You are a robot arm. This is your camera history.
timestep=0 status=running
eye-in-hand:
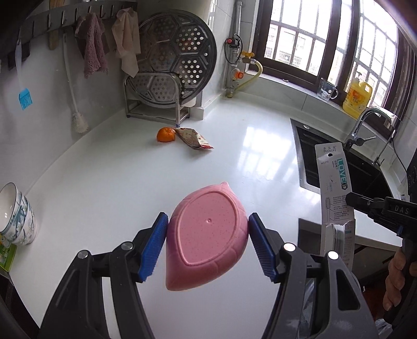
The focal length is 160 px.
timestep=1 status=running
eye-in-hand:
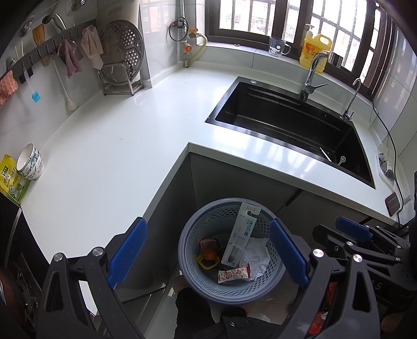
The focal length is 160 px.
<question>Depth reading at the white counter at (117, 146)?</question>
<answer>0.408 m</answer>
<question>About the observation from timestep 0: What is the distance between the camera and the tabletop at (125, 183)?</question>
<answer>0.307 m</answer>
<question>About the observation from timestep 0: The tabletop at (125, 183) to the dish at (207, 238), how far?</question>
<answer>0.277 m</answer>
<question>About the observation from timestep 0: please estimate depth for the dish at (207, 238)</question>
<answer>0.094 m</answer>
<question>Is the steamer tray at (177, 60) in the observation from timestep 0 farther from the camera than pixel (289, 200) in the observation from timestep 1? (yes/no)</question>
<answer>no</answer>
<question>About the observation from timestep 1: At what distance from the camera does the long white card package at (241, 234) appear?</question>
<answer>0.408 m</answer>
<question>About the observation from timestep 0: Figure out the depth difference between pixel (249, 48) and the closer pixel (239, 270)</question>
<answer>0.333 m</answer>
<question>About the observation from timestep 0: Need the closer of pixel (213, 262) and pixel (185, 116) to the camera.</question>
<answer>pixel (213, 262)</answer>
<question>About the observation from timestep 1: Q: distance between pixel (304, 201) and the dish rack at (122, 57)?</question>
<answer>0.864 m</answer>
